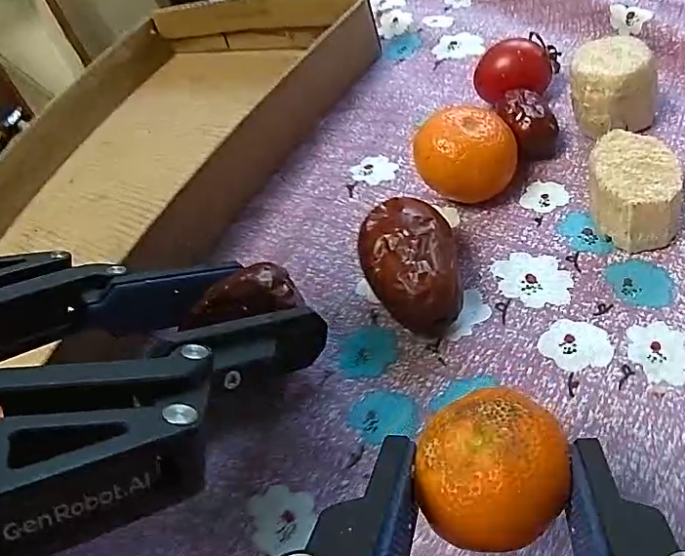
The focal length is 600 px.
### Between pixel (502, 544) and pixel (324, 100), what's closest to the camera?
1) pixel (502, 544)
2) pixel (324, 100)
1

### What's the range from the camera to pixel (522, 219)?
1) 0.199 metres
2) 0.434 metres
1

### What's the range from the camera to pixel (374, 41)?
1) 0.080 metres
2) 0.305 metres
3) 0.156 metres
2

